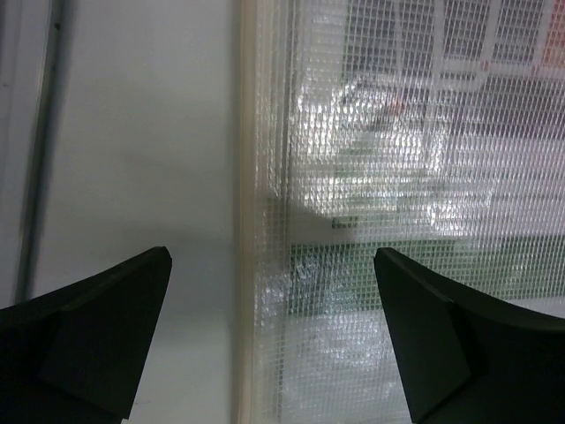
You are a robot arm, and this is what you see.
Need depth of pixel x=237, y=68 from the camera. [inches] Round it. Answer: 5
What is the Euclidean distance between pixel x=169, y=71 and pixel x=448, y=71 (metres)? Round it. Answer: 0.12
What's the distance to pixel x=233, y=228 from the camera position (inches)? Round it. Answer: 6
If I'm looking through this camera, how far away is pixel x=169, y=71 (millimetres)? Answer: 133
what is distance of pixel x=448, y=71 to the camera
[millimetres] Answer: 151
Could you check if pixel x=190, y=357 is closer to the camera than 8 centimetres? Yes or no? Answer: No.
